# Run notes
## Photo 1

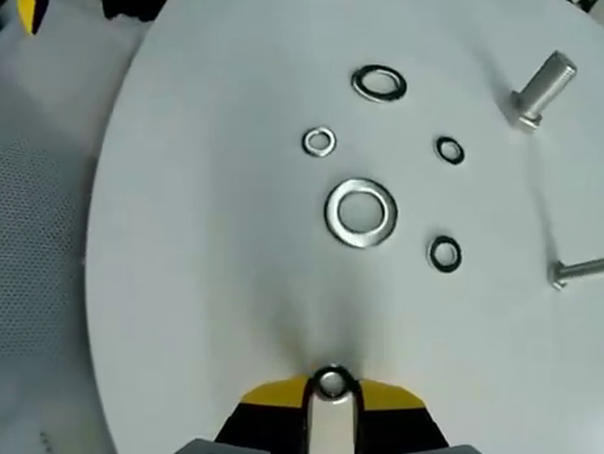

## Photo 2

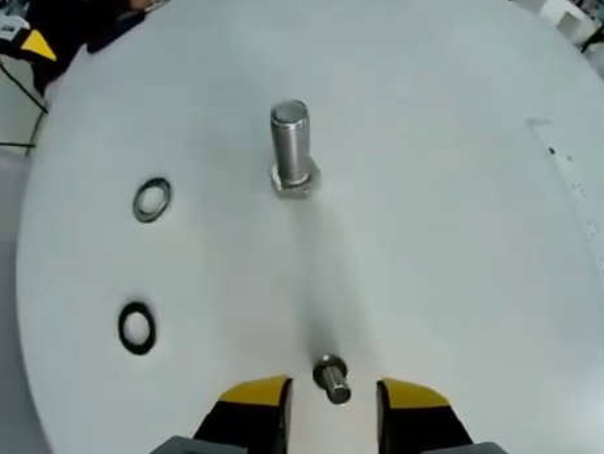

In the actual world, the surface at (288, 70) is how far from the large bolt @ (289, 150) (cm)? Just about 13.5 cm.
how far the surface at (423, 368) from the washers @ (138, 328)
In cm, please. It comes to 18.6 cm.
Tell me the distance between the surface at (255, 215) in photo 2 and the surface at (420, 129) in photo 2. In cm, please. Around 14.5 cm.
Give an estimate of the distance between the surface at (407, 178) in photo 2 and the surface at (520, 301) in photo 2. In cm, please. I get 12.6 cm.
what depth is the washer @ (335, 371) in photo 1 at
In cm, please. Maybe 11.0 cm.
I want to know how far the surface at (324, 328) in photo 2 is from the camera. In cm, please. Close to 15.4 cm.
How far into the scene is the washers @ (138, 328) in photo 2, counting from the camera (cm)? Maybe 15.4 cm.
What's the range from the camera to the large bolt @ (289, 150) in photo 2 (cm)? The large bolt @ (289, 150) in photo 2 sits about 14.0 cm away.
